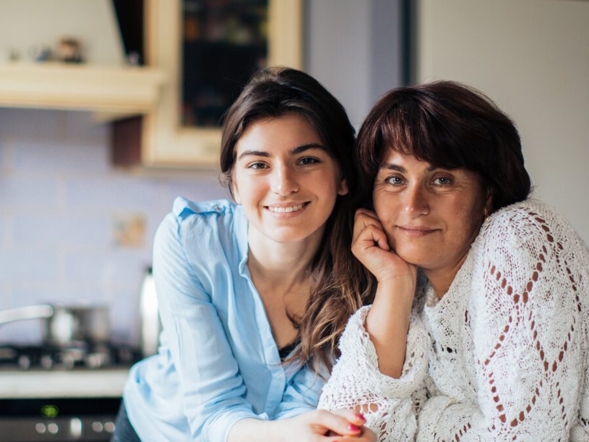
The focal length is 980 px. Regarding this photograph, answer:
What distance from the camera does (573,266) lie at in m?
1.38

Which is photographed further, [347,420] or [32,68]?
[32,68]

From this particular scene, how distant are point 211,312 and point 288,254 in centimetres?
18

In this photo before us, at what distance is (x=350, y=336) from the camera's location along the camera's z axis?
4.79 feet

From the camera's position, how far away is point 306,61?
317 centimetres

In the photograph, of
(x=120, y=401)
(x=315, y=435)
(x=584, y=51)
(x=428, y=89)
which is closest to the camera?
(x=315, y=435)

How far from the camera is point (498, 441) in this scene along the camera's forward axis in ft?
4.29

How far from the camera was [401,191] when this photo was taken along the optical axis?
5.10 ft

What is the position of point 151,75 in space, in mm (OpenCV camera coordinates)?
(-420, -425, 2887)

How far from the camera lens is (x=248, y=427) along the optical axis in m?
1.45

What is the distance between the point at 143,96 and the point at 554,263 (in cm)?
178

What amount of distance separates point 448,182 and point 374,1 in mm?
1430

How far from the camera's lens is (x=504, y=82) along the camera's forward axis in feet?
9.88

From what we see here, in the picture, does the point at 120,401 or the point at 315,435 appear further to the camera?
the point at 120,401

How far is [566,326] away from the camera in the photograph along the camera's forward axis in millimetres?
1327

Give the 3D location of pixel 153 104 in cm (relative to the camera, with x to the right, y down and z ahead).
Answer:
(-42, -34, 291)

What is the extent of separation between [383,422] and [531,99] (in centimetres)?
189

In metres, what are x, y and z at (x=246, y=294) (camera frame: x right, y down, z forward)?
(-0.08, 0.13, 1.72)

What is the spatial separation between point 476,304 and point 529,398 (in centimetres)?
16

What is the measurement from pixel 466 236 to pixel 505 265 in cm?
17

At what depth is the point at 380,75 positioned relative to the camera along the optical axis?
2.84 metres

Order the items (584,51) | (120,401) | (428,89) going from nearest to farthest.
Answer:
(428,89) → (120,401) → (584,51)

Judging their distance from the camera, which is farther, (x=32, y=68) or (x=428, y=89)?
(x=32, y=68)
